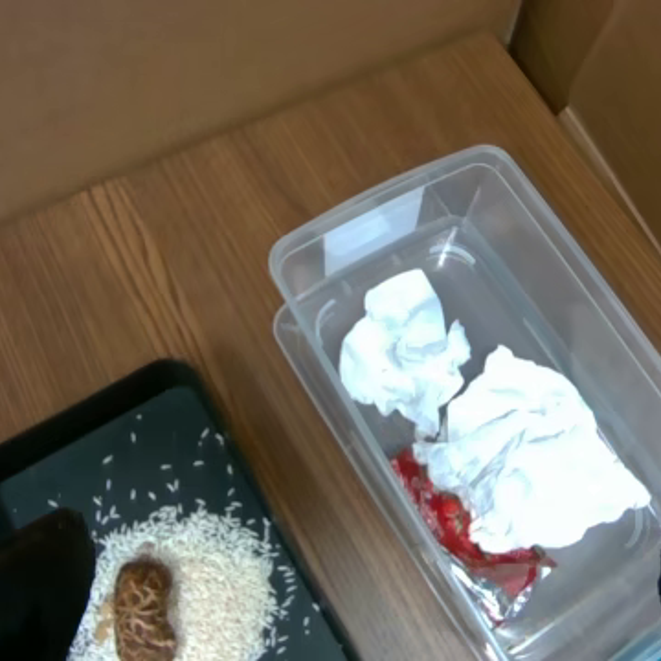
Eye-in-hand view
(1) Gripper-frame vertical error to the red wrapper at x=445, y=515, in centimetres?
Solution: Down by 21.9 centimetres
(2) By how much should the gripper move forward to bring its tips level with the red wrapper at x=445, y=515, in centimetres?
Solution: 24.0 centimetres
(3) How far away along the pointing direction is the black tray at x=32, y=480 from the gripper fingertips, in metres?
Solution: 0.250 metres
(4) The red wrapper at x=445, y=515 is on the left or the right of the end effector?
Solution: Right
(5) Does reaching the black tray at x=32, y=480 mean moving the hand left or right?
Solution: Left
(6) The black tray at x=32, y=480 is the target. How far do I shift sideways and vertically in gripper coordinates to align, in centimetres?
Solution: Left by 24.1 centimetres, then down by 19.8 centimetres
